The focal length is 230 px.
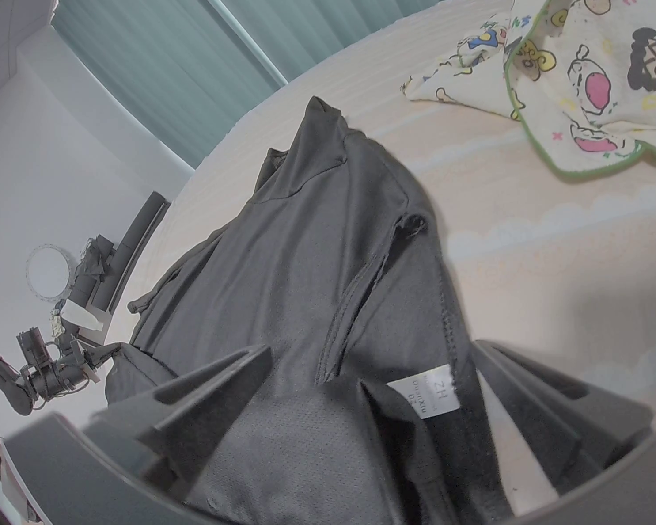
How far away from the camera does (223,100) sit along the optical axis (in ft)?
4.851

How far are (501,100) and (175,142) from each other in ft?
9.085

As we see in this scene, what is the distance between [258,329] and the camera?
16.7 centimetres

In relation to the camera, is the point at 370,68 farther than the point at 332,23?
No

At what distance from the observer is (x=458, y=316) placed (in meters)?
0.094

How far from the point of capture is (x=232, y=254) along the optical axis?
25.9 centimetres

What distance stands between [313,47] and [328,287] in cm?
156.5

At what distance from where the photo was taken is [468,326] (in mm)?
92

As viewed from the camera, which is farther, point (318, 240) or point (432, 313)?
point (318, 240)

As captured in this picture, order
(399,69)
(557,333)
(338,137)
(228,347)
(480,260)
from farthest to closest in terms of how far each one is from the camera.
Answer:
(399,69), (338,137), (228,347), (480,260), (557,333)

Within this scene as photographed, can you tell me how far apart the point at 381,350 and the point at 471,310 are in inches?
1.88

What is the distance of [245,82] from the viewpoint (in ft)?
4.315

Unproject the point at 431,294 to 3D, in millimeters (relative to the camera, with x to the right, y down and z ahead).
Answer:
(51, 17, 106)

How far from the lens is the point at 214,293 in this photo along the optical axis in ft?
0.816

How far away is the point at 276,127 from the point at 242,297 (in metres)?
0.459

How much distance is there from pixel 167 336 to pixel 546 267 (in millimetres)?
400

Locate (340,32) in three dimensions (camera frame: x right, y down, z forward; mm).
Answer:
(20, -1287, 913)

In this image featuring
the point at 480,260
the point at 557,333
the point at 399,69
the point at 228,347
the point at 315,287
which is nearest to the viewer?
the point at 557,333

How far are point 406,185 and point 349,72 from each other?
0.492m

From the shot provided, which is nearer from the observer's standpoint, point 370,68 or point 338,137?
point 338,137

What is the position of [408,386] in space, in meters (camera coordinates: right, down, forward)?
(0.034, 0.056, 0.092)

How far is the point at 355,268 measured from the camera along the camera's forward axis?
0.137 m

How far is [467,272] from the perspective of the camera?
10.2 cm
